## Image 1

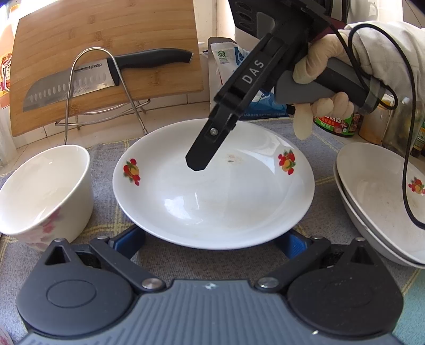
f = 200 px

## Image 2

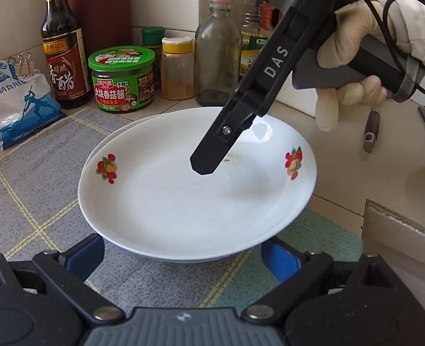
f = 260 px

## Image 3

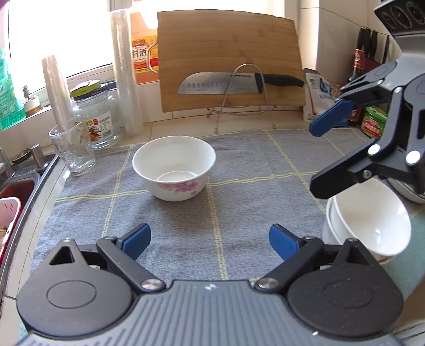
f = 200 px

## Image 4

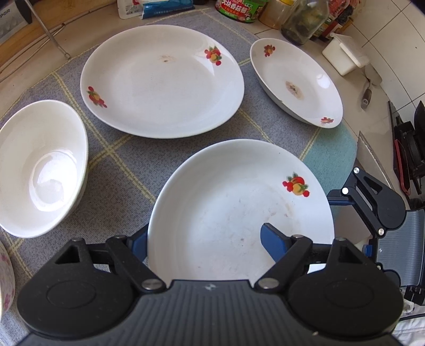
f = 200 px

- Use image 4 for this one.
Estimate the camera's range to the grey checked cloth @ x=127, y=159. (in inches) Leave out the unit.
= 7.1
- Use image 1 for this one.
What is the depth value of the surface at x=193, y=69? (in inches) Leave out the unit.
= 11.1
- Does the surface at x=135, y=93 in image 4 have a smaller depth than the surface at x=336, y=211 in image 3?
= no
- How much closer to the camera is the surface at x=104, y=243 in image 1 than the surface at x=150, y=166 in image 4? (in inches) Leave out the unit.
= 4.0
